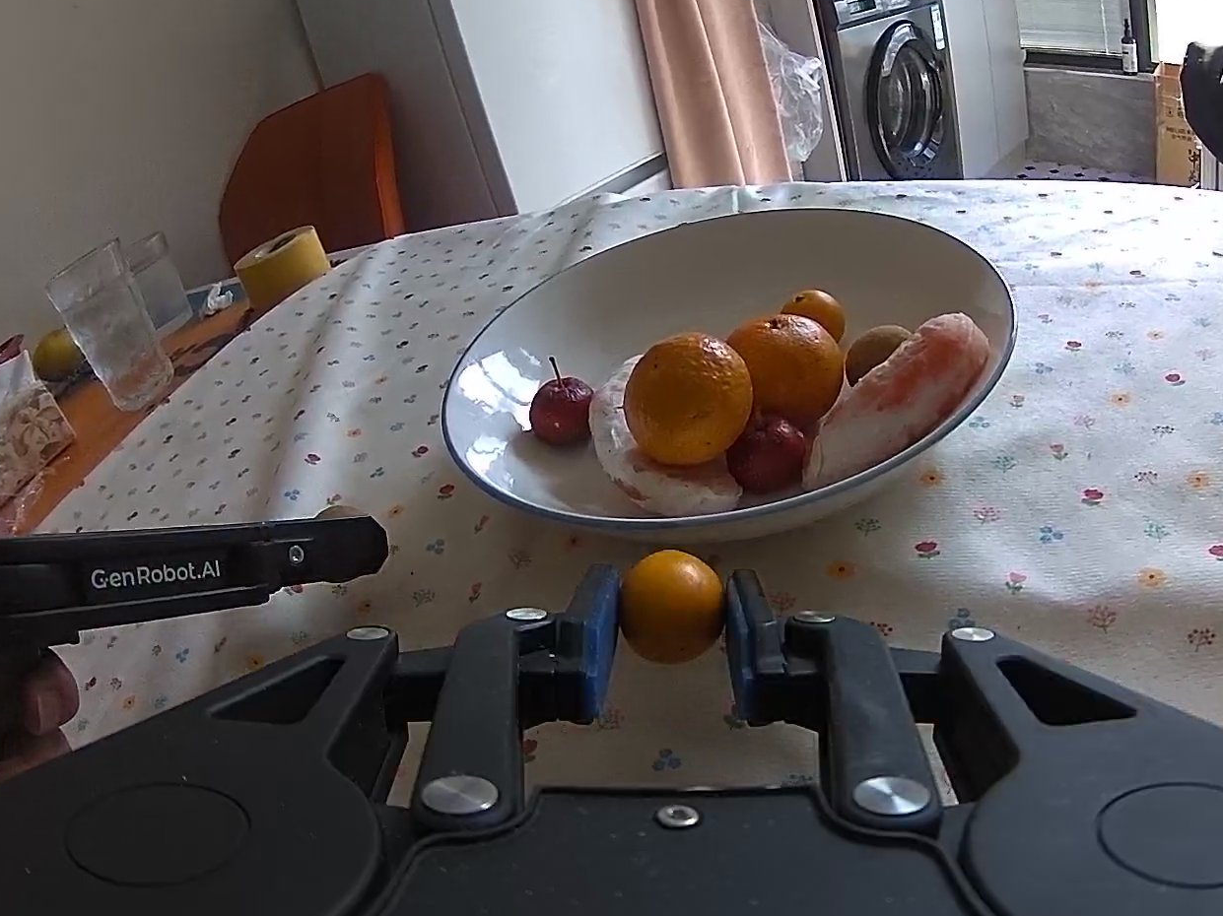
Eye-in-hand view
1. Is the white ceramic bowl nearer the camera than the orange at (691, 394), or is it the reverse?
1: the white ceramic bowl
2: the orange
2
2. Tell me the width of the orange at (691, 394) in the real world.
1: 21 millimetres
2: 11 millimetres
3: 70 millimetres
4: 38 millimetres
4
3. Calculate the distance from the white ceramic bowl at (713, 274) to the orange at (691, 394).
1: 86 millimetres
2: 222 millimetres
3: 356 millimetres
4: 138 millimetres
4
